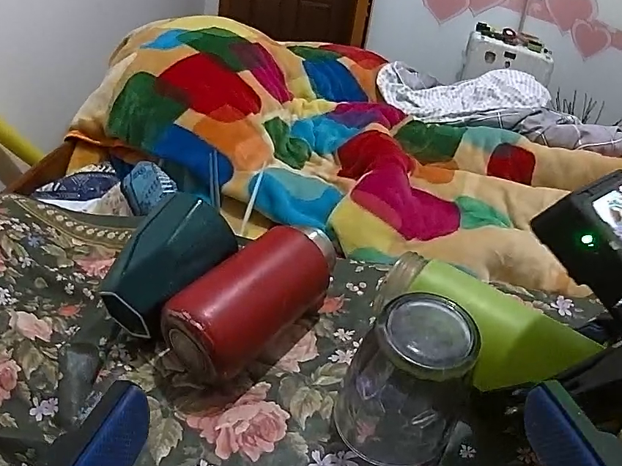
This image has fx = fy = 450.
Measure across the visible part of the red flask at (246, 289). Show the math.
Real span ≈ 5.5 cm
Endpoints: (225, 260), (278, 332)
Apparent span = √((278 - 225)² + (332 - 260)²) = 89 px
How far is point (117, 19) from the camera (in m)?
1.571
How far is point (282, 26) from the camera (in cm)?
249.9
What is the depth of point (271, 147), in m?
0.680
